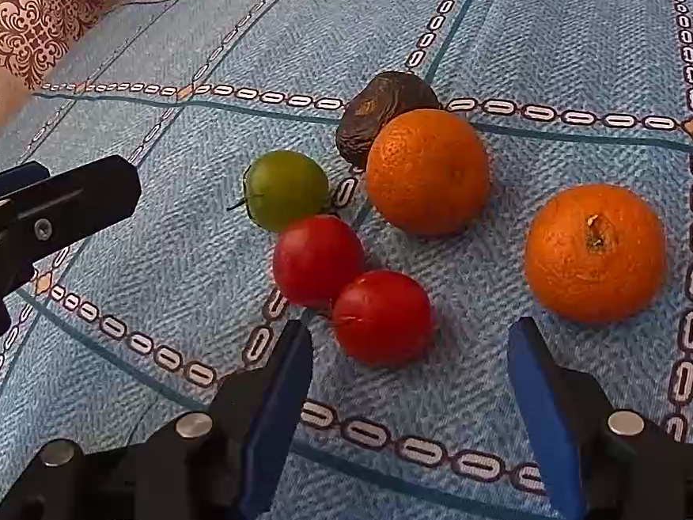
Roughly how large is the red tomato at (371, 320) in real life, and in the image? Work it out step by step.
Physical size ≈ 2.6 cm
Endpoints: (335, 333), (429, 302)
Size in pixels = √((429 − 335)² + (333 − 302)²) = 99 px
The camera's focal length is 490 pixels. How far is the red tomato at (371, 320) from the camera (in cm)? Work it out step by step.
Depth = focal length × physical size ÷ size in pixels = 490 × 2.6 ÷ 99 = 12.9 cm
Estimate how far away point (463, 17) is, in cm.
24.0
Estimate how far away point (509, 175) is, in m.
0.169
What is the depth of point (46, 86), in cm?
31.7
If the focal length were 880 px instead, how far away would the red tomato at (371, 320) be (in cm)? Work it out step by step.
Depth = focal length × physical size ÷ size in pixels = 880 × 2.6 ÷ 99 = 23.1 cm
